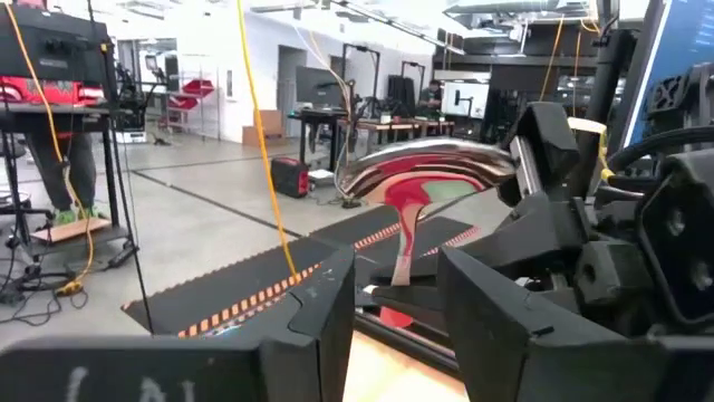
(1) Looking at the image, how far left or right of the fingertips is the spoon at (424,173) in millimetres?
Solution: right: 18
(2) how far ahead of the gripper tips is the spoon at (424,173) along its axis
Measure in millimetres. Leave out the unit.
Solution: 58
